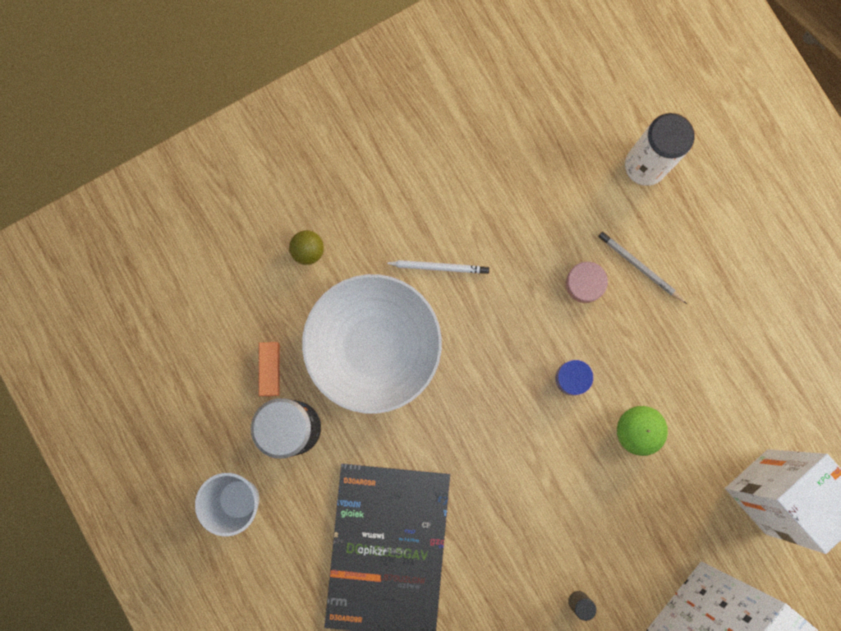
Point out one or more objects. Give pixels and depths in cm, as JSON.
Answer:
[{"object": "book", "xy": [387, 550], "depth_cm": 117.3}, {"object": "box", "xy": [792, 497], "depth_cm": 101.3}]

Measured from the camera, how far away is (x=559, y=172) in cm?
123.4

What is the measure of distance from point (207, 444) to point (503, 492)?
0.365m

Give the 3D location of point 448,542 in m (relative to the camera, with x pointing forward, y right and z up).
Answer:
(1.185, 0.033, -0.273)

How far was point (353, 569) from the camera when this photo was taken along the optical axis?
1171 mm

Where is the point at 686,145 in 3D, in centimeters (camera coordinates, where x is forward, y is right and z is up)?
(110.0, 29.7, 18.9)

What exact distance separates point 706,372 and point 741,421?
0.071m

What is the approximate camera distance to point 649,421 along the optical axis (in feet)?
3.762

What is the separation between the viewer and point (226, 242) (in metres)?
1.226

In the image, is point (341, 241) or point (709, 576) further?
point (341, 241)

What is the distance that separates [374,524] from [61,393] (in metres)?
0.416

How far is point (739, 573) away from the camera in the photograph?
3.871 ft

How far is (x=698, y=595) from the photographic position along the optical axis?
110.8 centimetres

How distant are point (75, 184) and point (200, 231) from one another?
1.054 m

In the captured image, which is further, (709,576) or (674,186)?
(674,186)

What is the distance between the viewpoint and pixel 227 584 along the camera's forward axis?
118.1cm

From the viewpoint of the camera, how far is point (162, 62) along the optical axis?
7.147 ft
